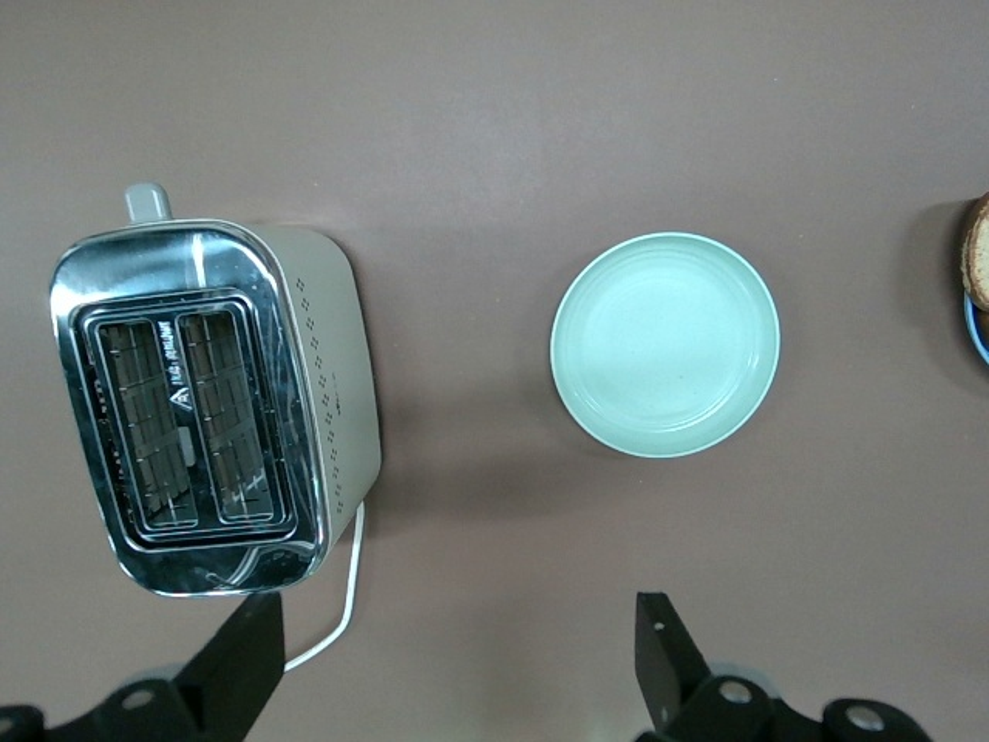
Question: How far off is the toaster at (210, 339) from the fingertips in each gripper direction? Roughly is fine. Reply in plain English.
Answer: The fingertips need to go 0.18 m to the left, 0.07 m up and 0.23 m forward.

Question: Up or down relative to the camera picture to get the arm pointing at the pale green plate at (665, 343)? Reply in plain English.
Answer: Shift up, then it points at the pale green plate.

Question: left or right to line up w/ the pale green plate? Reply in plain English.
Answer: Right, that's it.

Question: Forward gap along the gripper's axis between gripper tips and the pale green plate? Roughly is fine. Reply in plain English.
Answer: 0.38 m ahead.

